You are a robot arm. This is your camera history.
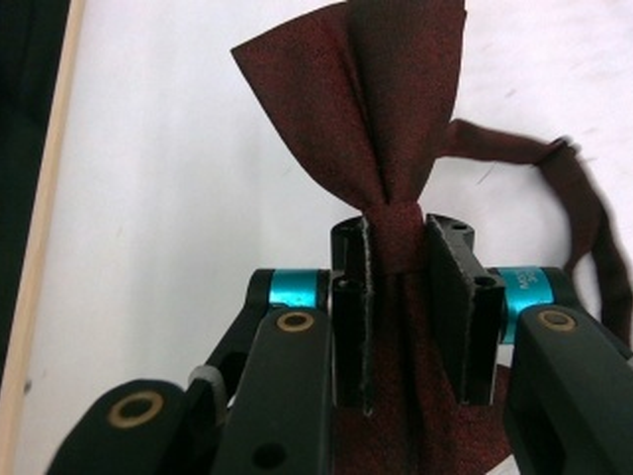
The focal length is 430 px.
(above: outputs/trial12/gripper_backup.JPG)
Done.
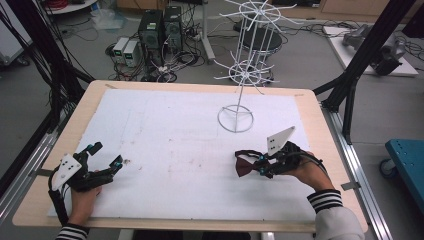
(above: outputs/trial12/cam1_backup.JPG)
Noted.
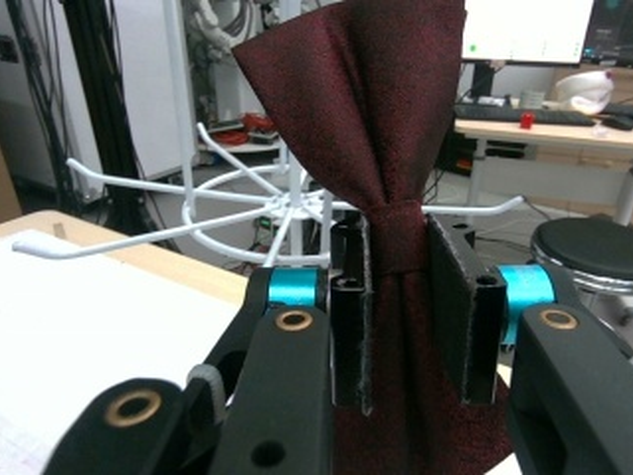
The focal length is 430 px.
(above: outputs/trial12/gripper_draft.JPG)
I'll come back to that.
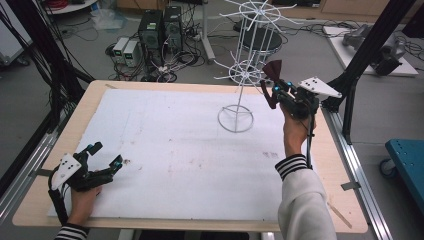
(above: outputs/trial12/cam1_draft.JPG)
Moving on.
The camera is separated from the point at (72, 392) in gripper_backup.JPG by 6.3 inches.
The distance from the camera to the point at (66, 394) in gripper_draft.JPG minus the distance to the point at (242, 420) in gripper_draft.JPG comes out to 12.3 inches.
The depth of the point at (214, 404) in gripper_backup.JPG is 2.6 inches.
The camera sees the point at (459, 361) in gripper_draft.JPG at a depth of 3.2 inches.
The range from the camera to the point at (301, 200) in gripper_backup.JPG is 7.1 inches.
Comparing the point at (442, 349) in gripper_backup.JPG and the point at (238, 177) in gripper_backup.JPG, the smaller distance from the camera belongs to the point at (442, 349) in gripper_backup.JPG.
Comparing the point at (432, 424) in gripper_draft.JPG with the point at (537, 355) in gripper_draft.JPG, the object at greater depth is the point at (432, 424) in gripper_draft.JPG.
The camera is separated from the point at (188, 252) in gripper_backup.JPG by 6.9 inches.
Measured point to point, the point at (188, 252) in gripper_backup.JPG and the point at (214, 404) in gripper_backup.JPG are 4.5 inches apart.
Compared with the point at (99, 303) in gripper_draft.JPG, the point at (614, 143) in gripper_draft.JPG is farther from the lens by 26.9 inches.
